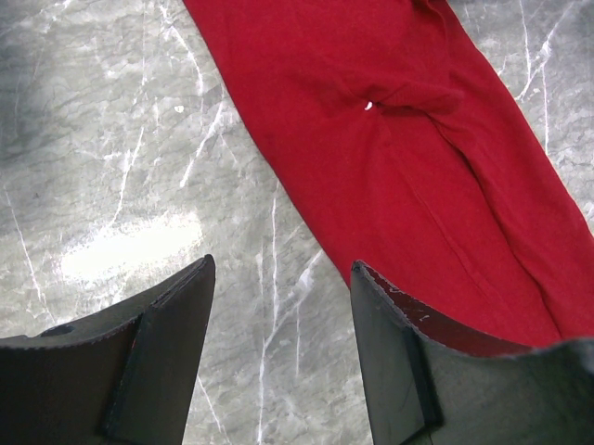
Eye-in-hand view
Point 60,74 — depth, in mm? 286 millimetres.
How far would I have to move to get from point 60,74 to point 114,320 in a straight line, in mm? approx 287 millimetres
In terms of distance to the camera, which is greater: point 181,309 or point 272,109? Point 272,109, it's more distant.
For this image, determine the depth of point 497,50. Give it in mm. Estimated at 392 millimetres.
Who's farther from the camera here, point 378,123 or point 114,320? Point 378,123 is the more distant one.
Quick check: how far is point 181,309 from point 497,50, in mm? Close to 438 millimetres.
Find the depth of point 196,95. Give it in mm. Close to 309 millimetres.
